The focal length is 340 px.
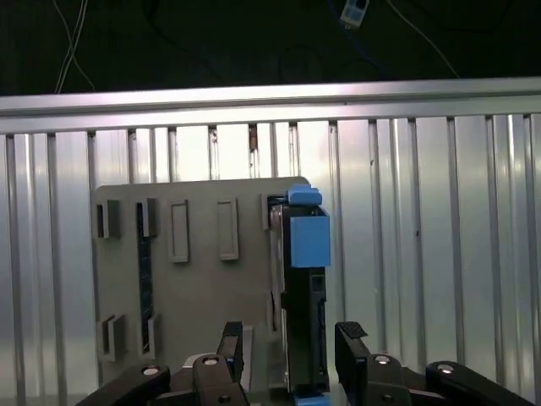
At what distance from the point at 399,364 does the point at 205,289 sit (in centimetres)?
23.7

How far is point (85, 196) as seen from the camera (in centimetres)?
32.9

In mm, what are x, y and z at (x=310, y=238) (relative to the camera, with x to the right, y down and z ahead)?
(22, 16, 172)

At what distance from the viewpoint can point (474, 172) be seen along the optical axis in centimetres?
33.5

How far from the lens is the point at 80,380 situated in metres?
0.327

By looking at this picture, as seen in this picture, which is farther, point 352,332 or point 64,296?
point 64,296

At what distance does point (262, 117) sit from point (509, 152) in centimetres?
25.3

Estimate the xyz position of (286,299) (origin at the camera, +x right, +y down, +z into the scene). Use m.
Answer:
(0.009, 0.048, 0.176)

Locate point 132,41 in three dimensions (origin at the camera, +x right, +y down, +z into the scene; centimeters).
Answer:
(-47.4, -57.4, 115.7)

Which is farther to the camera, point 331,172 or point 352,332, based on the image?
point 331,172

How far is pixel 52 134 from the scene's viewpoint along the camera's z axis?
331 millimetres

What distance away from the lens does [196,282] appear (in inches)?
12.64

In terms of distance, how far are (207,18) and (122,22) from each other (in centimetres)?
29.9

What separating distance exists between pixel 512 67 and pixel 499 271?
3.859ft

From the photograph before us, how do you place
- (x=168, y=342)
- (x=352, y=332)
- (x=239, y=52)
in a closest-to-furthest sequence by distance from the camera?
(x=352, y=332)
(x=168, y=342)
(x=239, y=52)

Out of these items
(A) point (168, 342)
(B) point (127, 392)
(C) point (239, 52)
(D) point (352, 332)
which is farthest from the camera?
(C) point (239, 52)

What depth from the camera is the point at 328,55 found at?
3.789 feet

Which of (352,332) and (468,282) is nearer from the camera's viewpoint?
(352,332)

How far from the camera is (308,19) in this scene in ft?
3.785

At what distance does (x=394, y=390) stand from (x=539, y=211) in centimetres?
34.5

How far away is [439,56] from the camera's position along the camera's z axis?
1159 mm

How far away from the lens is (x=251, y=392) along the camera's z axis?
32.3 cm

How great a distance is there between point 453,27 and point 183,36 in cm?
94.1
